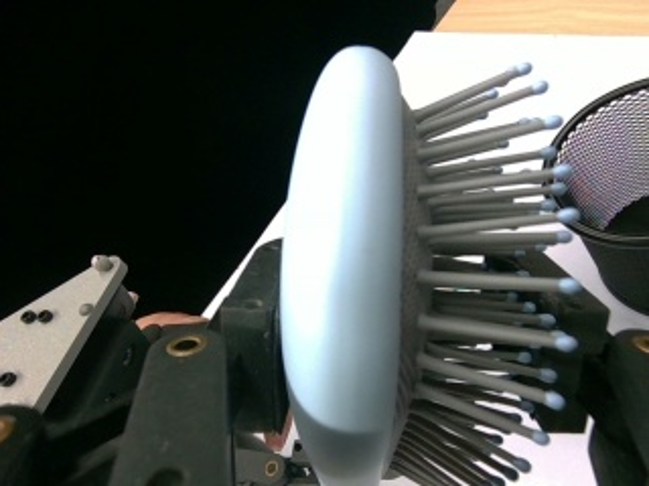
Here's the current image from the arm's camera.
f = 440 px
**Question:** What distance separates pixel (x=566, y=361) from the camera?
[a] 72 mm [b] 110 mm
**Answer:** a

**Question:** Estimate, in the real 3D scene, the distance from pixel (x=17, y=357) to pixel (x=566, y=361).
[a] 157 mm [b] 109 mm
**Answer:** a

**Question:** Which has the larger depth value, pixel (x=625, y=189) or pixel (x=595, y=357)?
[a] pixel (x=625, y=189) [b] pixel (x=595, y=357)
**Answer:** a

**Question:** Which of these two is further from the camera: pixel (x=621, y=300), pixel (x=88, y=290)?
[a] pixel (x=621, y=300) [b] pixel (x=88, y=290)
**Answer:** a

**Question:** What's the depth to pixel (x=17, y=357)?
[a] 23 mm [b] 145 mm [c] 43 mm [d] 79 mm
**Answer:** b

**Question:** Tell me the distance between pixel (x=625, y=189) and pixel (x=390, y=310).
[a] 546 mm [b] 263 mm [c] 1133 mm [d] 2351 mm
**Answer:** b

